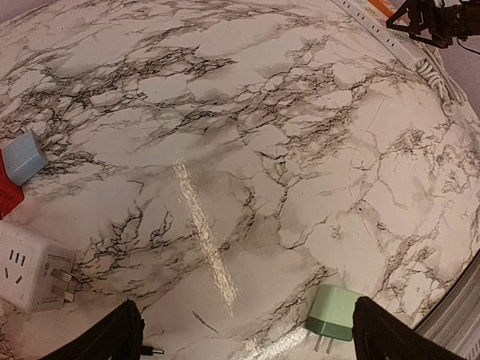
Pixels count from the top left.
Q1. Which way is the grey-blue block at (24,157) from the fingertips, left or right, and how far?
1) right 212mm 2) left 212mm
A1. 2)

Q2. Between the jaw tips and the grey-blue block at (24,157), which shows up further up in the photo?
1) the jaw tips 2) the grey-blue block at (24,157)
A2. 2)

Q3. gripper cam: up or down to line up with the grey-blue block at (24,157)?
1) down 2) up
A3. 2)

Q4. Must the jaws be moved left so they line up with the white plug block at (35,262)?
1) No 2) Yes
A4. 2)

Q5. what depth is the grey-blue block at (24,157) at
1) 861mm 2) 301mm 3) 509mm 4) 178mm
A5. 4)

